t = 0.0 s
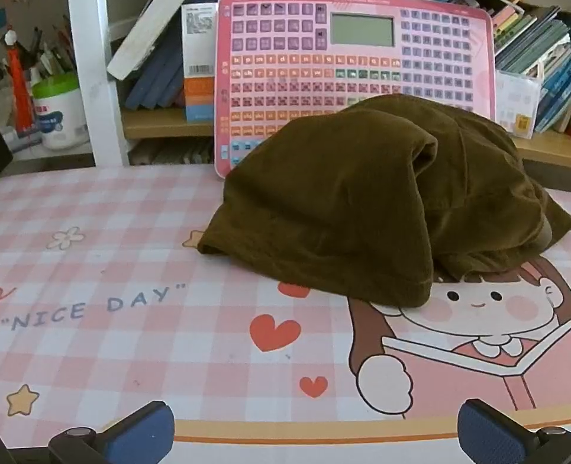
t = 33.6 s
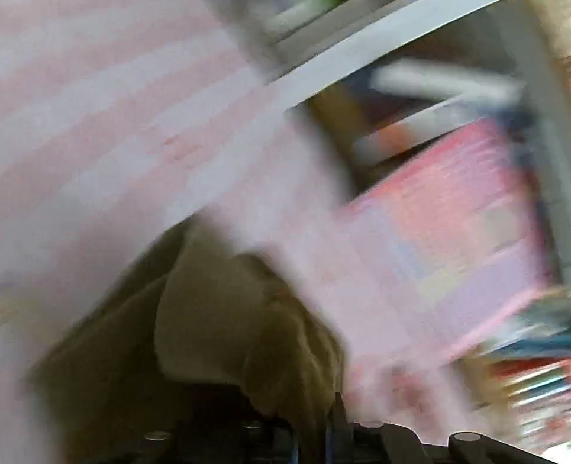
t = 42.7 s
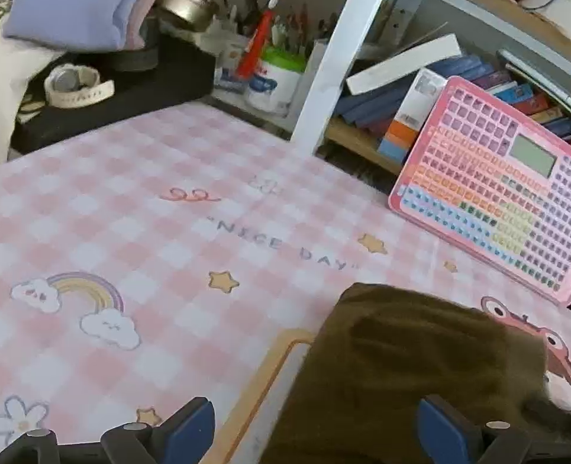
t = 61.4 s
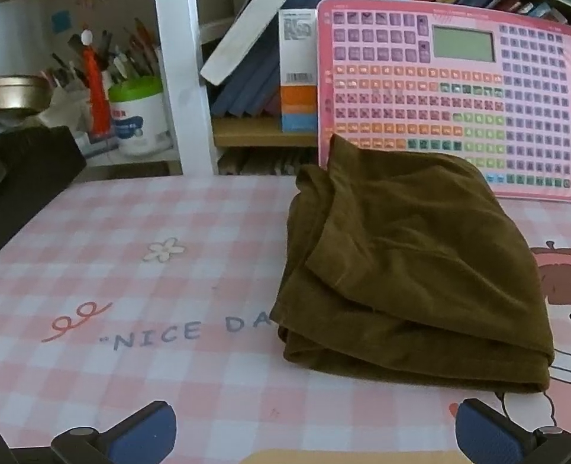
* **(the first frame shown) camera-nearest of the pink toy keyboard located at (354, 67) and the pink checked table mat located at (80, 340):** the pink checked table mat
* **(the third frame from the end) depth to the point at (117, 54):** 28 cm
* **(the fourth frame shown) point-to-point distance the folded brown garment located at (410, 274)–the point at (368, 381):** 7 cm
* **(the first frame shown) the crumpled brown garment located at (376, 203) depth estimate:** 28 cm
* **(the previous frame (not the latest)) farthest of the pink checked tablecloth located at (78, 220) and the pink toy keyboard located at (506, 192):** the pink toy keyboard
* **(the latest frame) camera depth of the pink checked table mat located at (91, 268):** 37 cm
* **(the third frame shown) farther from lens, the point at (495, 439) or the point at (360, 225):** the point at (360, 225)
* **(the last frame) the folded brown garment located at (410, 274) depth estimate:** 26 cm
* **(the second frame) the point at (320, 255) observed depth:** 42 cm
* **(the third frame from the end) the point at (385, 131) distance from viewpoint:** 54 cm
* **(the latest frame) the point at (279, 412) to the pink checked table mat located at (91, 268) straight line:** 23 cm
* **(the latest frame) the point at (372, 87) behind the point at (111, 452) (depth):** 35 cm
